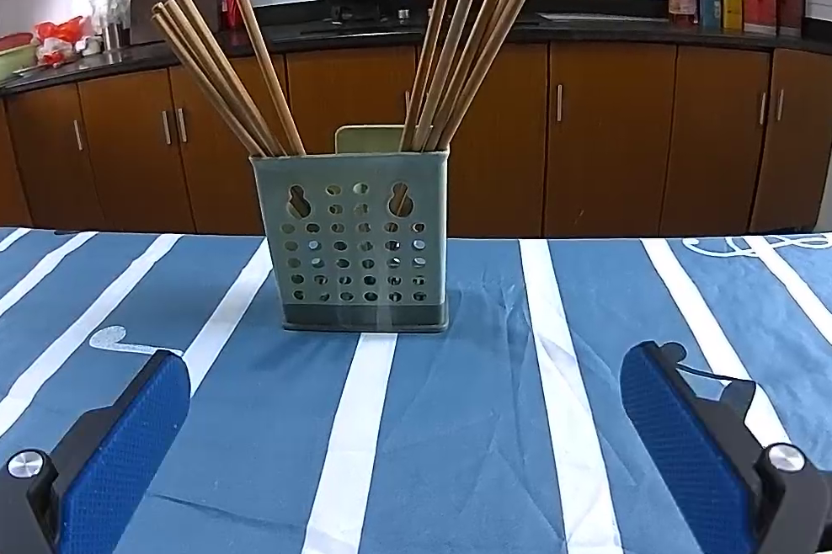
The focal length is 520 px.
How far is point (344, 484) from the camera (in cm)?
25.4
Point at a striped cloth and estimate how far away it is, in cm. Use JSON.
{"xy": [396, 538], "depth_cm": 22.0}
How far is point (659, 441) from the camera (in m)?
0.090
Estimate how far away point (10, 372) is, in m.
0.318
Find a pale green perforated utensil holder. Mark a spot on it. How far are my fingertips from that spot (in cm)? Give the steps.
Where the fingertips would meet: at (411, 344), depth ≈ 12.9 cm
Pale green perforated utensil holder: at (354, 222), depth ≈ 35.1 cm
Ahead = object depth − fingertip depth = 35.1 − 12.9 = 22.2 cm
Right of the fingertips ≈ -3.7 cm
Down from the fingertips ≈ -2.2 cm
Total distance = √(ahead² + right² + down²) = √(22.2² + (-3.7)² + (-2.2)²) = 22.6 cm
